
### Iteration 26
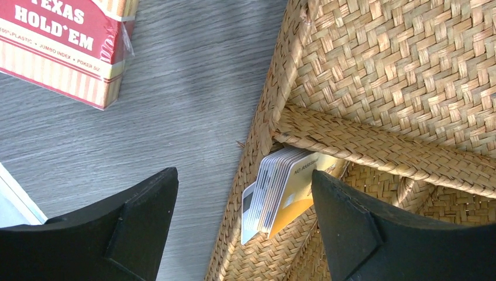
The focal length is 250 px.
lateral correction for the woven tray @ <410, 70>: Right
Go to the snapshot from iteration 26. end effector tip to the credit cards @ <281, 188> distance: 27 millimeters

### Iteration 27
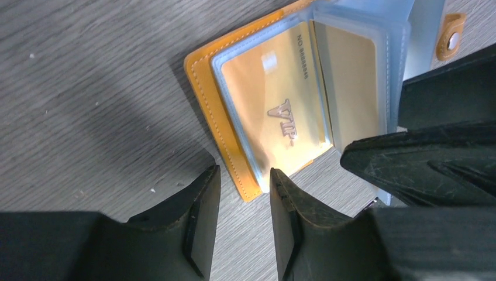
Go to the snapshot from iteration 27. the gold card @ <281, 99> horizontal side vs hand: Right

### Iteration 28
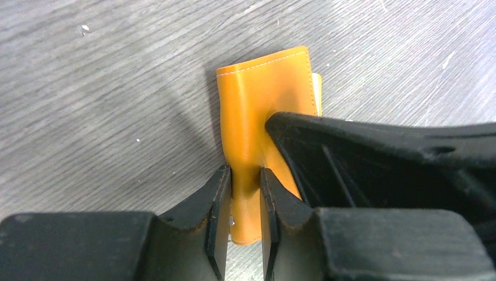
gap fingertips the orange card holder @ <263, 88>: 50 millimeters
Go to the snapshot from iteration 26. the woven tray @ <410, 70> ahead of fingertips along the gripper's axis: 61 millimeters
